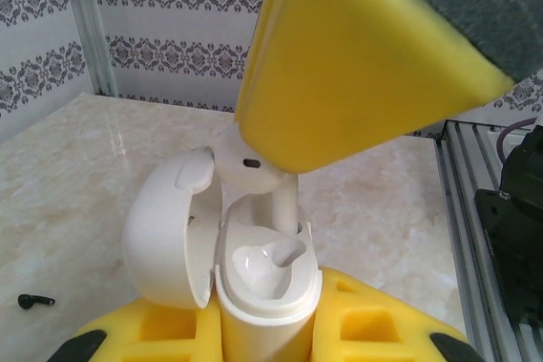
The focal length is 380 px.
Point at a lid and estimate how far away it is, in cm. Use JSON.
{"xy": [171, 232], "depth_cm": 6.8}
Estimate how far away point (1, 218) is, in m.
0.48
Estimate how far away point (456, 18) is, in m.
0.05
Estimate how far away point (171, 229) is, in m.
0.07
